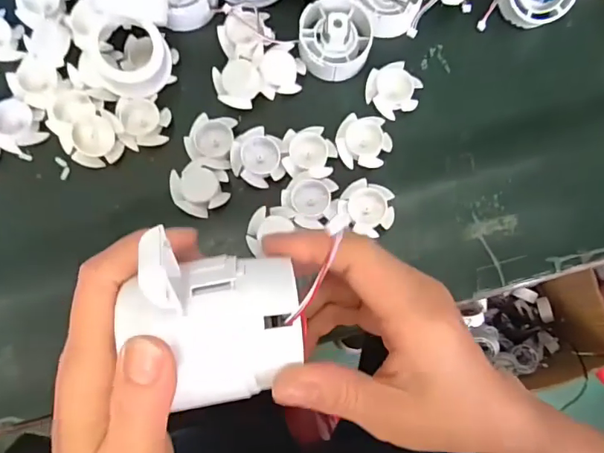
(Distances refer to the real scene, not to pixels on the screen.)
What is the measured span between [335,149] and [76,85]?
195 mm

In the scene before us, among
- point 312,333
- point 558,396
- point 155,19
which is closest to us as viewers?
point 312,333

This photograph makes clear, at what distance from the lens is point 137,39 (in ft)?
1.222

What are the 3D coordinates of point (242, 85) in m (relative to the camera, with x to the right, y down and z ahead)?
(-0.043, -0.102, 0.365)

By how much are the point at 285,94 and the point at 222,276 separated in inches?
8.91

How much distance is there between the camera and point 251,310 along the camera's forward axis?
0.575ft

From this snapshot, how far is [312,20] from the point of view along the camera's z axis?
37.4cm

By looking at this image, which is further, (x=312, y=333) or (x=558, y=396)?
(x=558, y=396)

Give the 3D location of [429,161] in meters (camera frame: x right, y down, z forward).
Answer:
(0.098, -0.047, 0.363)

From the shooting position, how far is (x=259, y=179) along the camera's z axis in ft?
1.152

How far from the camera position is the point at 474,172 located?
1.177ft

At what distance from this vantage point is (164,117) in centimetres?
36.1

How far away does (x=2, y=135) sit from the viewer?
358 millimetres

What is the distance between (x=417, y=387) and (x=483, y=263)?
18.5cm

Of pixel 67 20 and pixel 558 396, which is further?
pixel 558 396

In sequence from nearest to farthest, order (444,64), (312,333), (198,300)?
(198,300) → (312,333) → (444,64)

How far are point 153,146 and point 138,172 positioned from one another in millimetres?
22

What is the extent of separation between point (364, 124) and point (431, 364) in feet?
0.721

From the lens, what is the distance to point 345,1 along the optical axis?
37.0 cm

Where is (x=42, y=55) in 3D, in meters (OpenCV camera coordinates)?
(-0.186, -0.121, 0.364)

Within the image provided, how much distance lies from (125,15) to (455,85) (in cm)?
24.5

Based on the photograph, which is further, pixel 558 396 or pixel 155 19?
pixel 558 396

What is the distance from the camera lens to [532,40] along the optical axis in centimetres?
39.7
